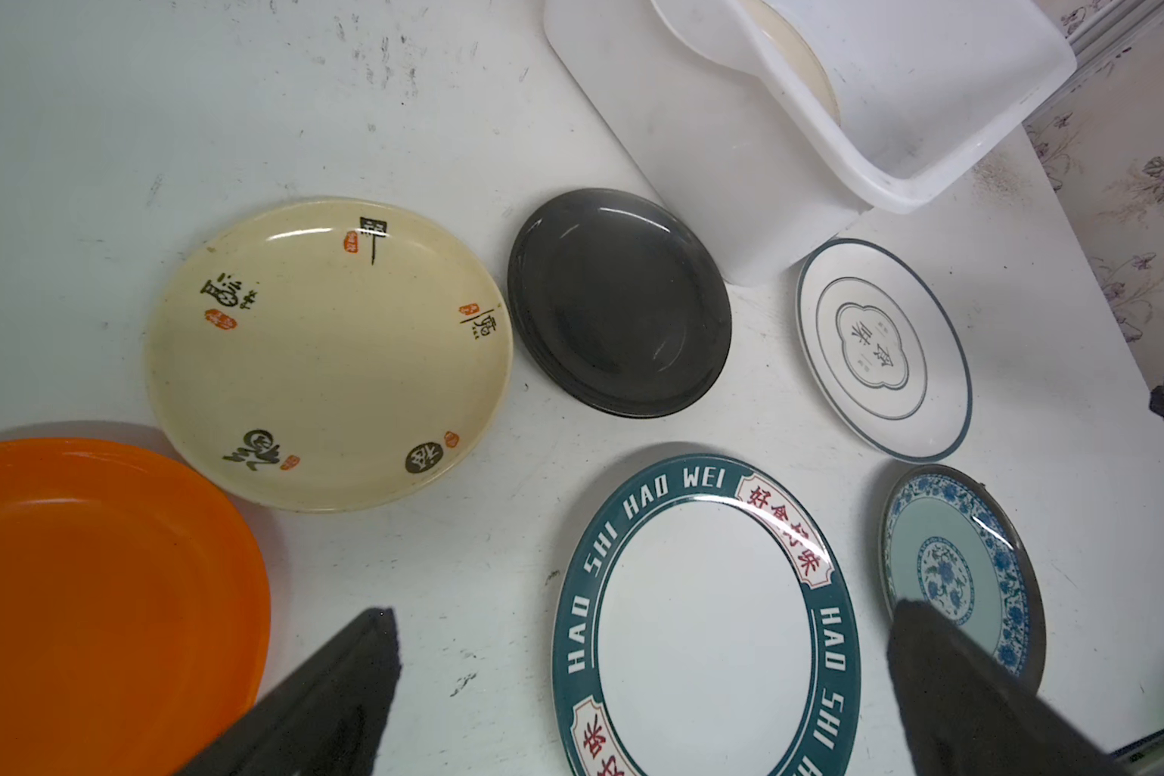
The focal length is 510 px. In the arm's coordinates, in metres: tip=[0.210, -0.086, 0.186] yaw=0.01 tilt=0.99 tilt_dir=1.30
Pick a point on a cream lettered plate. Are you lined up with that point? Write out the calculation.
Cream lettered plate: at (327, 351)
Where the gripper would land if lowered vertically: (498, 628)
Gap right in the image ≈ -0.098 m
Gap up in the image ≈ 0.116 m
Image right, in the arm's axes = (cos(yaw), sin(yaw)) = (cos(0.01), sin(0.01)) = (1.000, 0.010)
Image up, in the arm's axes = (-sin(yaw), cos(yaw)) = (-0.010, 1.000)
Move = gap right × image right + gap up × image up = -0.098 × (1.000, 0.010) + 0.116 × (-0.010, 1.000) = (-0.099, 0.115) m
Target = tip + move = (0.210, -0.086) + (-0.099, 0.115) = (0.111, 0.029) m
Distance to move = √((-0.099)² + 0.115²) = 0.152 m
Lined up (within 0.02 m)? 0.152 ≥ 0.02, so no
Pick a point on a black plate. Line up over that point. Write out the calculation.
Black plate: at (615, 284)
Where the gripper would land if lowered vertically: (498, 628)
Gap right in the image ≈ 0.051 m
Gap up in the image ≈ 0.187 m
Image right, in the arm's axes = (cos(yaw), sin(yaw)) = (cos(0.01), sin(0.01)) = (1.000, 0.010)
Image up, in the arm's axes = (-sin(yaw), cos(yaw)) = (-0.010, 1.000)
Move = gap right × image right + gap up × image up = 0.051 × (1.000, 0.010) + 0.187 × (-0.010, 1.000) = (0.049, 0.188) m
Target = tip + move = (0.210, -0.086) + (0.049, 0.188) = (0.259, 0.102) m
Distance to move = √(0.049² + 0.188²) = 0.194 m
Lined up before the move (within 0.02 m)? 0.194 ≥ 0.02, so no
